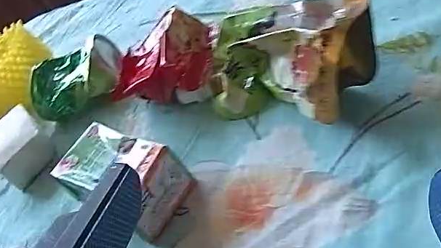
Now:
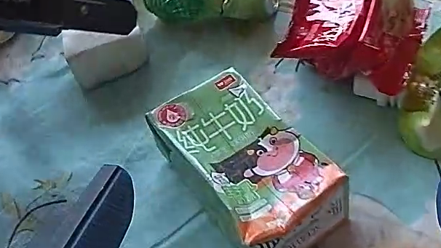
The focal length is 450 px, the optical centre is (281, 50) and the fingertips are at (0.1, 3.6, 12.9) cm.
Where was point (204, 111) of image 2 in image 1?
[83, 155]
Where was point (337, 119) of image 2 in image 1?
[178, 126]
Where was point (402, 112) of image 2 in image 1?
[213, 98]
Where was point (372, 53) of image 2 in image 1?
[172, 69]
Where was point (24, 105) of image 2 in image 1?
out of view
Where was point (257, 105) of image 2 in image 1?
[111, 135]
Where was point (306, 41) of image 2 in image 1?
[131, 83]
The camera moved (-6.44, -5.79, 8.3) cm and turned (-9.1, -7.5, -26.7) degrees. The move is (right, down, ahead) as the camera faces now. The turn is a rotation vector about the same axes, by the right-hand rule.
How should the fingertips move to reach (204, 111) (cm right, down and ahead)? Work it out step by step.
Same point in image 1: (83, 155)
Lens distortion: large, but it has little effect on this depth
Without the rotation = (83, 155) rotated by (9.1, 7.5, 26.7) degrees = (141, 0)
Parallax in y = 0 - 111 = -111 px
Pixels from centre = 0 - 50 = -50 px
Depth = (focal length × move down - pixels from centre × move ahead) / parallax = (450 × (-5.79) - (-50) × 8.3) / (-111) = (-2605.5 - (-415)) / (-111) = -2190.5 / (-111) = 19.7 cm
Right of the camera = (x - centre x) × depth / focal length = (204 - 281) × 19.7 / 450 = -3.4 cm
Down from the camera = (y - centre y) × depth / focal length = (111 - 50) × 19.7 / 450 = 2.7 cm
Offset = (right, down, depth) - fingertips = (-3.4, 2.7, 19.7) - (0.1, 3.6, 12.9) = (-3.5, -0.9, 6.8) cm
Between the fingers? no
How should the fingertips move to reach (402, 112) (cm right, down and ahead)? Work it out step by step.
Same point in image 1: (213, 98)
Lens distortion: small
Without the rotation = (213, 98) rotated by (9.1, 7.5, 26.7) degrees = (273, 7)
Parallax in x = 273 - 402 = -129 px
Pixels from centre = 273 - 281 = -8 px
Depth = (focal length × move right - pixels from centre × move ahead) / parallax = (450 × (-6.44) - (-8) × 8.3) / (-129) = (-2898 - (-66.4)) / (-129) = -2831.6 / (-129) = 22.0 cm
Right of the camera ≈ 6.1 cm
Down from the camera ≈ 3.1 cm
Offset = (right, down, depth) - fingertips = (6.1, 3.1, 22.0) - (0.1, 3.6, 12.9) = (6.0, -0.5, 9.1) cm
Between the fingers? no
